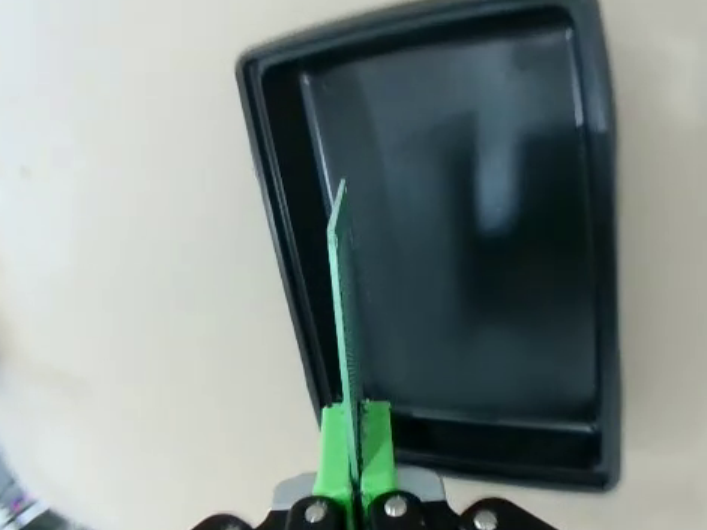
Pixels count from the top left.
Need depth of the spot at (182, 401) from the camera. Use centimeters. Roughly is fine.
35
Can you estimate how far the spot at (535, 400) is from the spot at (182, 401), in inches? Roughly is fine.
9
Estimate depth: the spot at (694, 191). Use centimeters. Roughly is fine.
17
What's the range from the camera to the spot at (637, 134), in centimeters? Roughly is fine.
17
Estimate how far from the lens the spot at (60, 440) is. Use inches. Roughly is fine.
19
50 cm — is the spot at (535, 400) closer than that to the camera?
Yes.
